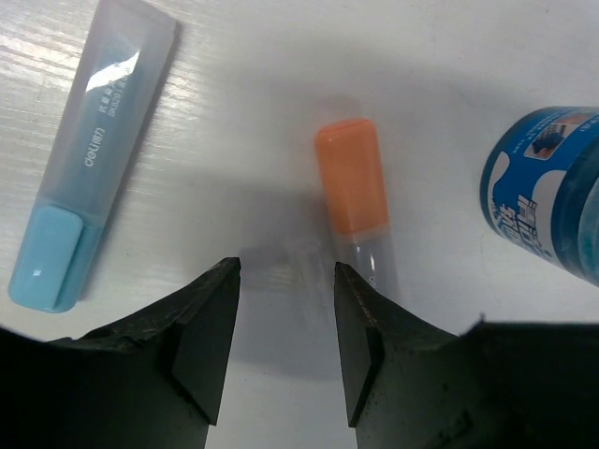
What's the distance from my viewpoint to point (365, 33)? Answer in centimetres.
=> around 13.6 centimetres
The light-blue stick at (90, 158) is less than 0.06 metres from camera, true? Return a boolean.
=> false
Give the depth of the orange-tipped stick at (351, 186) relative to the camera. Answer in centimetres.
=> around 13.7 centimetres
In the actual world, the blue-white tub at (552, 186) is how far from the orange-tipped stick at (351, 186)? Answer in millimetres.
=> around 69 millimetres
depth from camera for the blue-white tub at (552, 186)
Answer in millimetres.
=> around 126 millimetres
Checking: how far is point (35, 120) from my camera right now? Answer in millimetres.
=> around 128 millimetres
